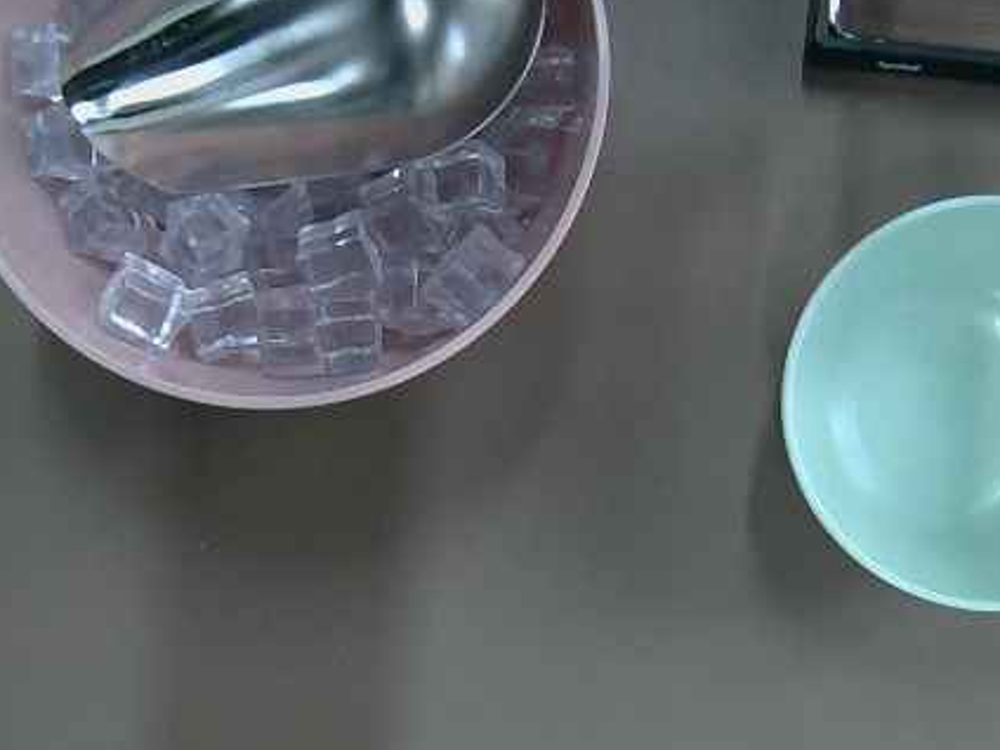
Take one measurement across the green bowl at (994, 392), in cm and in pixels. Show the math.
True size ≈ 13.6 cm
Edge pixels: (992, 196), (992, 609)
Apparent size = 609 − 196 = 413 px
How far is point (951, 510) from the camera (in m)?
0.402
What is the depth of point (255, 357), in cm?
37.0
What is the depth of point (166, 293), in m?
0.362
